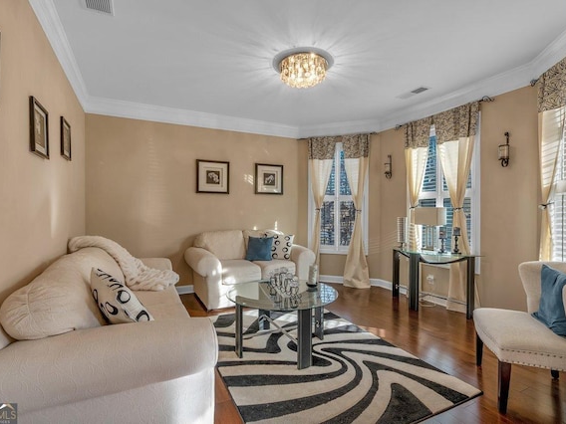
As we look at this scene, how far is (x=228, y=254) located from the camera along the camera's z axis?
14.1 feet

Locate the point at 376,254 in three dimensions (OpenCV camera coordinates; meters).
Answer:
(1.48, 0.67, 4.76)

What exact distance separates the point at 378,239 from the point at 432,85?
7.60ft

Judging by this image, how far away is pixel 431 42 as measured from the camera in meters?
2.52

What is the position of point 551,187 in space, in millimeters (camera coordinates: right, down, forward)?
(2426, -222, 2753)

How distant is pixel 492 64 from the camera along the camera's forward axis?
9.70 ft

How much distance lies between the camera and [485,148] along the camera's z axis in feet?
11.1

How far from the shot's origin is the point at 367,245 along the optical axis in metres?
4.84

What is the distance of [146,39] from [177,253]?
2.76m

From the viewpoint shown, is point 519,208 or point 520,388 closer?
point 520,388

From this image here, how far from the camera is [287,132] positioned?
4.99 meters

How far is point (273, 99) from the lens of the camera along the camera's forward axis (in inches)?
148

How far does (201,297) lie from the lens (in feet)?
12.2

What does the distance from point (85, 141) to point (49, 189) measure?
6.20 ft

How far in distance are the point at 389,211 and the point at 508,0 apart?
9.57 ft

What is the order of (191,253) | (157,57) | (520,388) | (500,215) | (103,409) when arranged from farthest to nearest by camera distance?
(191,253), (500,215), (157,57), (520,388), (103,409)

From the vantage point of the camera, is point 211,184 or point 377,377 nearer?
point 377,377

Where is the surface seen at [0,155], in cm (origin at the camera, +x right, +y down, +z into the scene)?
(-134, -27, 136)

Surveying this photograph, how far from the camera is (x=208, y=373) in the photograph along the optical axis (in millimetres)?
1431

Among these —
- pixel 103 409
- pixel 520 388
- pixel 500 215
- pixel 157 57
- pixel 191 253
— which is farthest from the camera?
pixel 191 253

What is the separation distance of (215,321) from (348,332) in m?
1.40

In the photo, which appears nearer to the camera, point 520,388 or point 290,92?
point 520,388

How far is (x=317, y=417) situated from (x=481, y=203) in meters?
2.99
